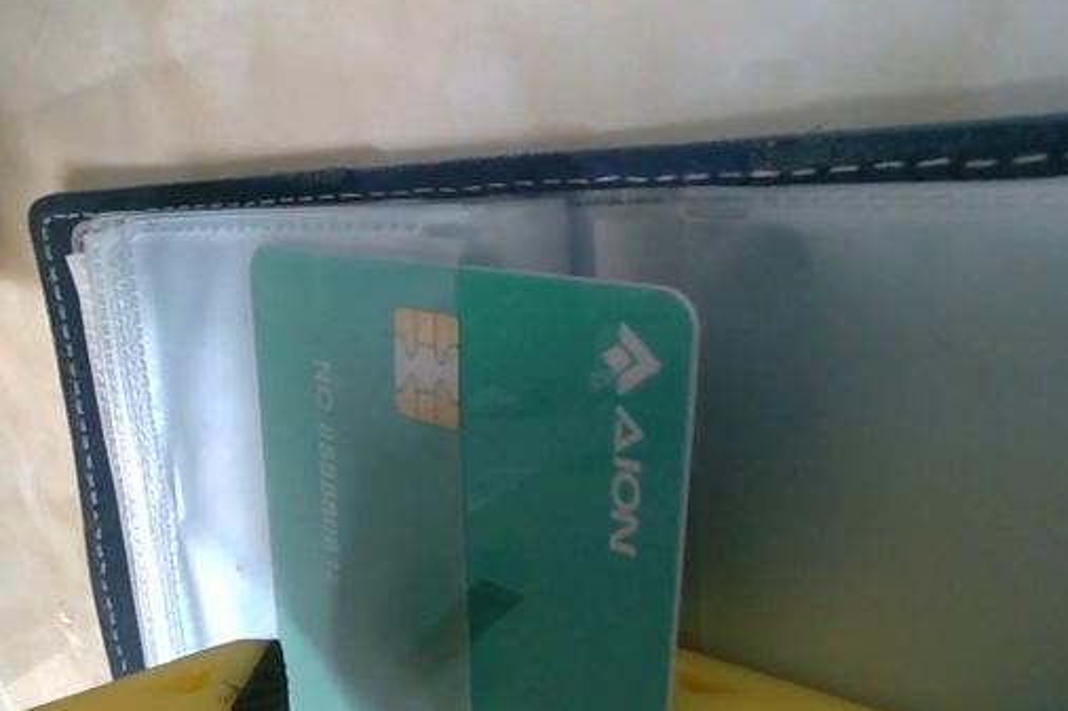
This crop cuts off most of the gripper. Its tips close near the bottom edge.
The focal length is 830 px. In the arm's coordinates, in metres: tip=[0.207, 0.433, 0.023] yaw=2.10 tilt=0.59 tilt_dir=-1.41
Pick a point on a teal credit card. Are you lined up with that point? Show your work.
Teal credit card: at (478, 431)
Where the gripper would land: (445, 681)
Error right in the picture ≈ 0.008 m
Error up in the picture ≈ 0.033 m
Picture right, in the arm's axes = (cos(yaw), sin(yaw)) = (cos(2.10), sin(2.10)) = (-0.505, 0.863)
Picture up, in the arm's axes = (-sin(yaw), cos(yaw)) = (-0.863, -0.505)
Move = error right × picture right + error up × picture up = 0.008 × (-0.505, 0.863) + 0.033 × (-0.863, -0.505) = (-0.033, -0.010) m
Target = tip + move = (0.207, 0.433) + (-0.033, -0.010) = (0.174, 0.423) m
Distance to move = √((-0.033)² + (-0.010)²) = 0.034 m
Lined up (within 0.02 m)? 0.034 ≥ 0.02, so no
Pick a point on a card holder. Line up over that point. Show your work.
Card holder: at (900, 290)
Where the gripper would land: (445, 681)
Error right in the picture ≈ 0.039 m
Error up in the picture ≈ 0.045 m
Picture right, in the arm's axes = (cos(yaw), sin(yaw)) = (cos(2.10), sin(2.10)) = (-0.505, 0.863)
Picture up, in the arm's axes = (-sin(yaw), cos(yaw)) = (-0.863, -0.505)
Move = error right × picture right + error up × picture up = 0.039 × (-0.505, 0.863) + 0.045 × (-0.863, -0.505) = (-0.059, 0.011) m
Target = tip + move = (0.207, 0.433) + (-0.059, 0.011) = (0.148, 0.444) m
Distance to move = √((-0.059)² + 0.011²) = 0.060 m
Lined up before moving (within 0.02 m)? 0.060 ≥ 0.02, so no
